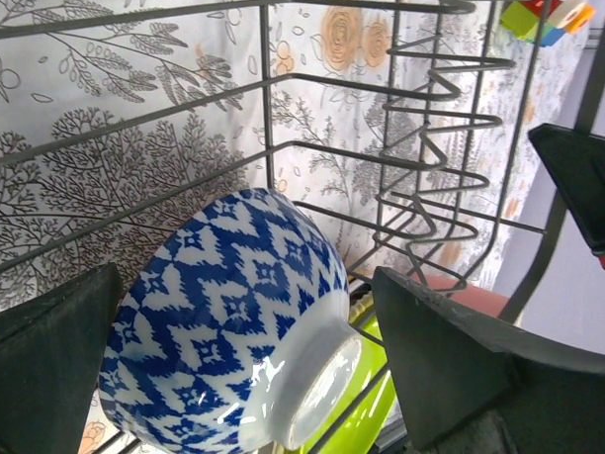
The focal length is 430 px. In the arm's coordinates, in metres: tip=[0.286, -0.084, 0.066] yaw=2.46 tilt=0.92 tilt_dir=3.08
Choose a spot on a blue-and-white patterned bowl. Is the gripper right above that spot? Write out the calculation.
Blue-and-white patterned bowl: at (232, 354)
Going straight down, the gripper lands at: (244, 274)
Offset right in the image ≈ -0.022 m
Offset up in the image ≈ -0.013 m
Image right, in the arm's axes = (cos(yaw), sin(yaw)) = (cos(2.46), sin(2.46)) = (-0.777, 0.630)
Image up, in the arm's axes = (-sin(yaw), cos(yaw)) = (-0.630, -0.777)
Move = offset right × image right + offset up × image up = -0.022 × (-0.777, 0.630) + (-0.013) × (-0.630, -0.777) = (0.025, -0.004) m
New position = tip + move = (0.286, -0.084) + (0.025, -0.004) = (0.311, -0.088) m
Length of the move = √(0.025² + (-0.004)²) = 0.025 m
Lined up (within 0.02 m)? 0.025 ≥ 0.02, so no
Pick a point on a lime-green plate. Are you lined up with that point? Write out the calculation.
Lime-green plate: at (355, 436)
Going straight down, the gripper lands at: (244, 274)
Offset right in the image ≈ 0.151 m
Offset up in the image ≈ -0.225 m
Image right, in the arm's axes = (cos(yaw), sin(yaw)) = (cos(2.46), sin(2.46)) = (-0.777, 0.630)
Image up, in the arm's axes = (-sin(yaw), cos(yaw)) = (-0.630, -0.777)
Move = offset right × image right + offset up × image up = 0.151 × (-0.777, 0.630) + (-0.225) × (-0.630, -0.777) = (0.024, 0.270) m
New position = tip + move = (0.286, -0.084) + (0.024, 0.270) = (0.310, 0.186) m
Length of the move = √(0.024² + 0.270²) = 0.271 m
Lined up (within 0.02 m)? 0.271 ≥ 0.02, so no
